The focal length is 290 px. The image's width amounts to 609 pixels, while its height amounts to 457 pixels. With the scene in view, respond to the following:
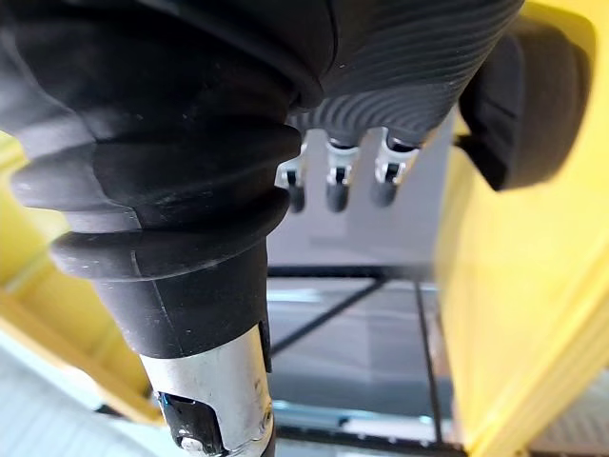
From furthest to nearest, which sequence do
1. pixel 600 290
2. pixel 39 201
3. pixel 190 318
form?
pixel 600 290, pixel 190 318, pixel 39 201

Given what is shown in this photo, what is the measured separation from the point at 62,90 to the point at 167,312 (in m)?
0.054

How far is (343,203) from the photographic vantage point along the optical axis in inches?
7.61

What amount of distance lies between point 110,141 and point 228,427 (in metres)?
0.090

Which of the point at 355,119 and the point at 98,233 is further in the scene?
the point at 355,119

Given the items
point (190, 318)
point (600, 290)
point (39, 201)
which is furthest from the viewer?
point (600, 290)

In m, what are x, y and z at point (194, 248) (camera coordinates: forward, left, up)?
(0.064, 0.023, -0.002)

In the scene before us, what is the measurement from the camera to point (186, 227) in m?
0.064

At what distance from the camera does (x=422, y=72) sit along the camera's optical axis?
8.2 cm

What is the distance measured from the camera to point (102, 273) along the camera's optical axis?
63 millimetres

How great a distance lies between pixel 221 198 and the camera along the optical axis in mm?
63

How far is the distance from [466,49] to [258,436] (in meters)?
0.134

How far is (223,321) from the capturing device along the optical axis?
8.4 cm

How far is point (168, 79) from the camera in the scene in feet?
0.155

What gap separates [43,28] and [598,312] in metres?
0.329

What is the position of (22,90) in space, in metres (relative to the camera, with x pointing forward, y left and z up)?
(0.042, 0.041, 0.023)

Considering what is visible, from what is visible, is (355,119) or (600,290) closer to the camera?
(355,119)

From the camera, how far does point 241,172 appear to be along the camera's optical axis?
2.37 inches

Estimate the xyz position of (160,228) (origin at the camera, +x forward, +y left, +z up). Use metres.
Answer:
(0.063, 0.030, 0.003)

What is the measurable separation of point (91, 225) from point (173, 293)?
25 millimetres

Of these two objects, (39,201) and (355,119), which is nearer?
(39,201)

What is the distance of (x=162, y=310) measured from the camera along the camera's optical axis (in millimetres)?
76
